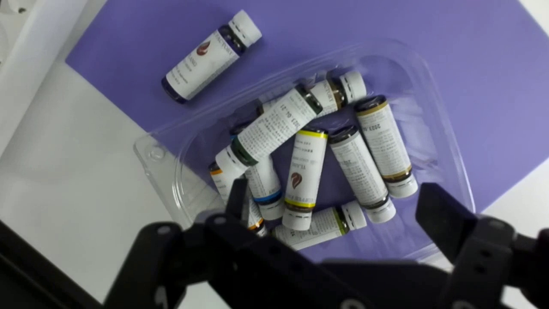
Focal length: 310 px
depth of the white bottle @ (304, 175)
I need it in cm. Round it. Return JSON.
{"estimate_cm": 23}

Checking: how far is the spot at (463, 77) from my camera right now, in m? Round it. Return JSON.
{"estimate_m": 0.23}

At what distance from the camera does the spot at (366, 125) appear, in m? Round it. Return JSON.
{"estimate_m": 0.23}

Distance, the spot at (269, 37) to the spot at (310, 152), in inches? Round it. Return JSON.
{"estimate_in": 4}

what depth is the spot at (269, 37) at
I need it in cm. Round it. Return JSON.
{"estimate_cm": 23}

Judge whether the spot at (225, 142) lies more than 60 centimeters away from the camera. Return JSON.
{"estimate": false}

